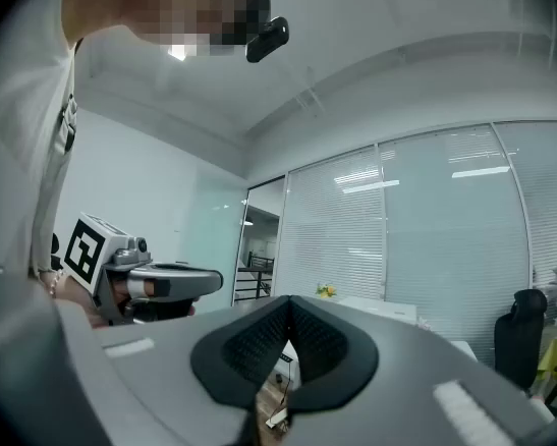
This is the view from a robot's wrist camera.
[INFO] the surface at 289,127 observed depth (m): 2.11
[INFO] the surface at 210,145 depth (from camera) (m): 2.18
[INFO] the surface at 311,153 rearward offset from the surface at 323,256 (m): 0.36
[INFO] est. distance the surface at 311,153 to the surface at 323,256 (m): 1.18
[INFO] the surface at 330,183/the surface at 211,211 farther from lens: surface at 211,211
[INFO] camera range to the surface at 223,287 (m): 2.16
